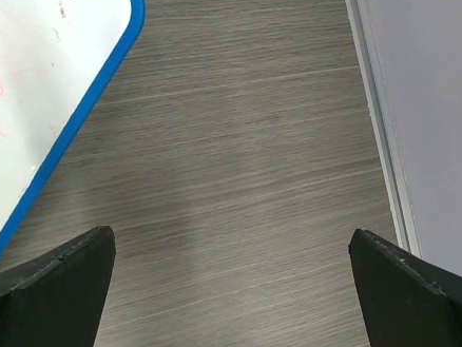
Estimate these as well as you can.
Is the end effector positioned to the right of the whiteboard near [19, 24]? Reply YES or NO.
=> YES
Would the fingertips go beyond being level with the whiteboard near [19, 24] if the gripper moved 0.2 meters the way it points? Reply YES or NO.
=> YES
